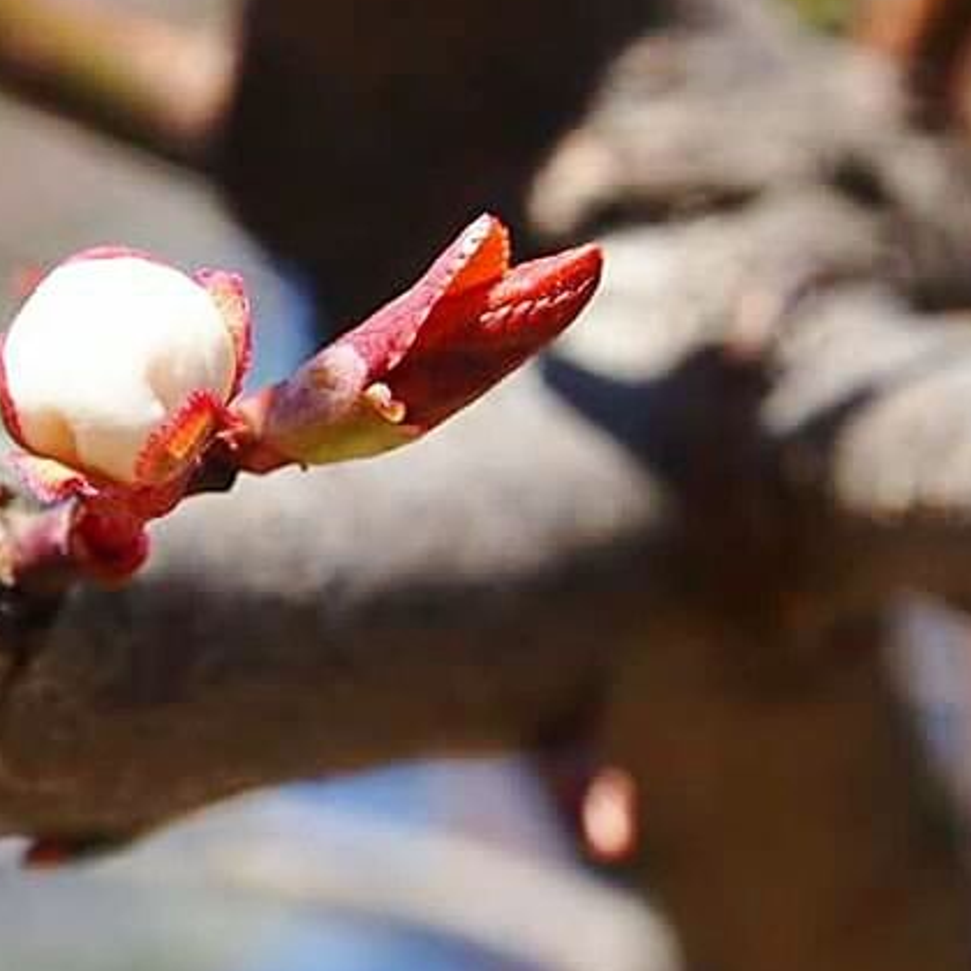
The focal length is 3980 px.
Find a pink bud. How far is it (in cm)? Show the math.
Position in the image: (419, 354)
Endpoints: (241, 461), (597, 248)
Apparent size = √((597 - 241)² + (461 - 248)²) = 415 px
True size ≈ 1.4 cm
Depth = focal length · true size / apparent size = 3980 · 1.4 / 415 = 13.4 cm
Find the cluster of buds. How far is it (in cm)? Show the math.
Position in the image: (188, 359)
Endpoints: (15, 438), (595, 285)
Apparent size = √((595 - 15)² + (438 - 285)²) = 600 px
True size ≈ 2.0 cm
Depth = focal length · true size / apparent size = 3980 · 2.0 / 600 = 13.3 cm
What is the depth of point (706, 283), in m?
0.205
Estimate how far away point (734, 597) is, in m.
0.208
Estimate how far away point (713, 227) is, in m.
0.212
